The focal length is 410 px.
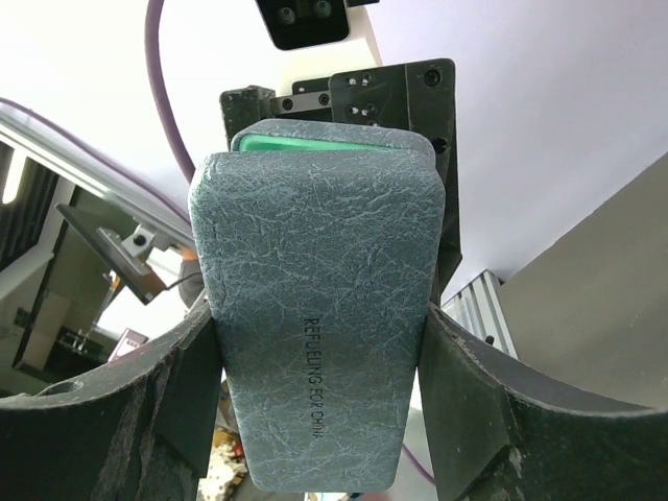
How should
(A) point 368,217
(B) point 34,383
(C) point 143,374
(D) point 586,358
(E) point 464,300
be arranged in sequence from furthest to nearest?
1. (B) point 34,383
2. (E) point 464,300
3. (D) point 586,358
4. (A) point 368,217
5. (C) point 143,374

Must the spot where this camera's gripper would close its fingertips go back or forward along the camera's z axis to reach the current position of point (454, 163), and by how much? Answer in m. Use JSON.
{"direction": "forward", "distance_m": 0.060}

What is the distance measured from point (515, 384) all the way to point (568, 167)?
0.711m

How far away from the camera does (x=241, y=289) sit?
0.383 feet

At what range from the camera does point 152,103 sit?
670 mm

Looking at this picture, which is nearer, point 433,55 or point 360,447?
point 360,447

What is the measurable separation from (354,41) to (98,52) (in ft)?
1.936

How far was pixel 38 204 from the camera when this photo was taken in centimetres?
332.7

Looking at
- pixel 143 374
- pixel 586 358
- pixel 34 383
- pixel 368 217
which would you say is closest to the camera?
pixel 143 374

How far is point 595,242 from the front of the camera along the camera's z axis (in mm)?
603

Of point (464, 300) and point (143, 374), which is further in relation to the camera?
point (464, 300)

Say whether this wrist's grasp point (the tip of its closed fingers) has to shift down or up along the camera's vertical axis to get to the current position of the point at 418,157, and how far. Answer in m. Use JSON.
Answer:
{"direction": "up", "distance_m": 0.046}

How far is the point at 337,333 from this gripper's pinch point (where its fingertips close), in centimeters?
2.4

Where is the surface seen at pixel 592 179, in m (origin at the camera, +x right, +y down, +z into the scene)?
(0.434, -0.126, 0.680)

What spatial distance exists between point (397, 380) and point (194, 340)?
0.225ft

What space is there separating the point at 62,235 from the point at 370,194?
4.115m

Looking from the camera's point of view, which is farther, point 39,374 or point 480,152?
point 39,374

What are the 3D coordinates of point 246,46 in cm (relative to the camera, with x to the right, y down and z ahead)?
(-13.0, -30.9, 60.5)

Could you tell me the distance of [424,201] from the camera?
0.348 ft

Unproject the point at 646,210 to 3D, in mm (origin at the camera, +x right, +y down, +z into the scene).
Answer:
(429, -60, 555)

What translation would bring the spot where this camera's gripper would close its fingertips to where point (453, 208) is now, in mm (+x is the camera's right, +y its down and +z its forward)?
(65, -44, 61)

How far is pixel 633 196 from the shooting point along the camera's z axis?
589 mm

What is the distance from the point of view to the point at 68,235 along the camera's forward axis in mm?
3460

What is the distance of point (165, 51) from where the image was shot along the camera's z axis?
0.621 m

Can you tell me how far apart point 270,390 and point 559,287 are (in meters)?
0.600

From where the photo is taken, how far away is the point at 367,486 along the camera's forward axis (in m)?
0.166

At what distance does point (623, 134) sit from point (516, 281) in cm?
28.2
